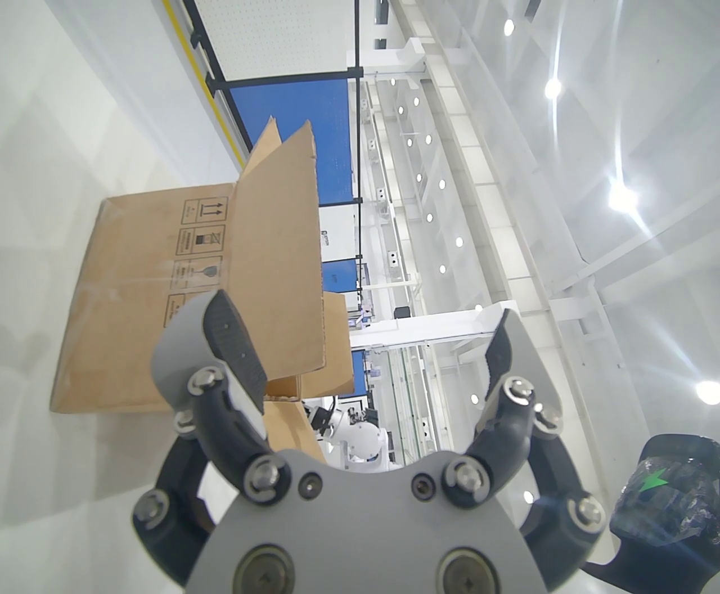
Question: What's the depth of the spot at (644, 167) in this frame?
Answer: 9.9 feet

Question: Distance, the spot at (516, 179) to the spot at (523, 153)?
Answer: 1.4 feet

Question: What is the depth value of the spot at (621, 230)?
Answer: 11.4 feet

Question: distance from camera to the spot at (103, 391)?
Answer: 0.7 feet

